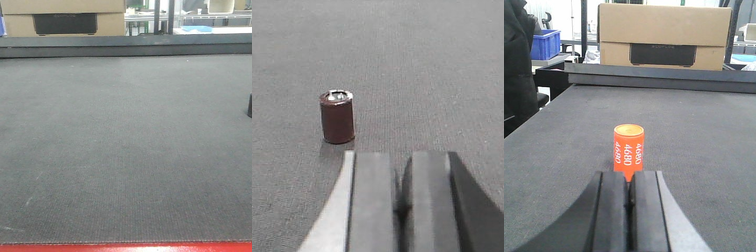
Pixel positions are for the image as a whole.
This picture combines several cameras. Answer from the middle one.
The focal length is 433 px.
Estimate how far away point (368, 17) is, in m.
0.736
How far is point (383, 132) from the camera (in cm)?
41.6
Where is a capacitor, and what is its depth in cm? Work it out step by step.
Pixel: (337, 116)
Edges: (335, 89), (338, 144)
Size in the image = sqrt((338 - 335)^2 + (144 - 89)^2) = 55 px
True size ≈ 5.0 cm
Distance from the camera = focal length * true size / size in the image = 433 * 5.0 / 55 = 39.4 cm
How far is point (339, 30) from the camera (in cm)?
67.4
